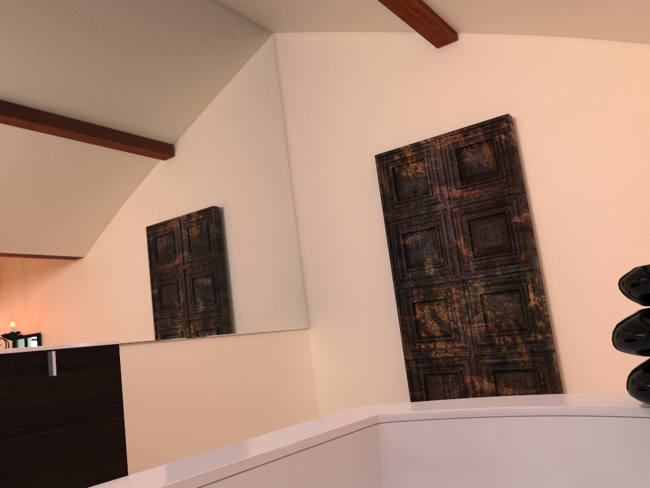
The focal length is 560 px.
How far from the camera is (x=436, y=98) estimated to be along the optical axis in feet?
8.47

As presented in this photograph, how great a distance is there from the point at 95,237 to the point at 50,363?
695mm

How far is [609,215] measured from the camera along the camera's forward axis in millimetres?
2116

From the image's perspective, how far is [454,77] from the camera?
8.32 ft

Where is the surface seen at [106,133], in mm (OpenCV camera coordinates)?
(-838, -509, 2157)

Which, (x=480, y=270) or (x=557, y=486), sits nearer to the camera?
(x=557, y=486)

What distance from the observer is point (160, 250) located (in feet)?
7.38

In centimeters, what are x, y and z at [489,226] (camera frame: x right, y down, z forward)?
(68, -16, 231)

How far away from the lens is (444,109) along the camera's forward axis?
2.55 metres

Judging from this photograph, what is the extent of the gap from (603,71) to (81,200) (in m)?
2.02

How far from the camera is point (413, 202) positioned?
8.36 feet

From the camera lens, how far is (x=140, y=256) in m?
2.17

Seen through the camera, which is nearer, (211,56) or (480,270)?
(480,270)

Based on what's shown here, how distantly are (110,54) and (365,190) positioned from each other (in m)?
1.27

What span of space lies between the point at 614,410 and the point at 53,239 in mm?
1740

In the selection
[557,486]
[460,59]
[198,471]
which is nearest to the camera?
[198,471]

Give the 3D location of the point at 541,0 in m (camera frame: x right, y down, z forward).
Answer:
(0.77, -0.94, 1.99)

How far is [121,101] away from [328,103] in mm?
1102

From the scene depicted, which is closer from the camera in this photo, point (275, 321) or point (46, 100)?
point (46, 100)

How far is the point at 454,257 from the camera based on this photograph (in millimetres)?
2403

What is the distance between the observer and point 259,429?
8.33 feet

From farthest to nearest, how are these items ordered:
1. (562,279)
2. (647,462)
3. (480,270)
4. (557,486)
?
(480,270) > (562,279) > (557,486) > (647,462)

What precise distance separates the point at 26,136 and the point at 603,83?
2114 mm
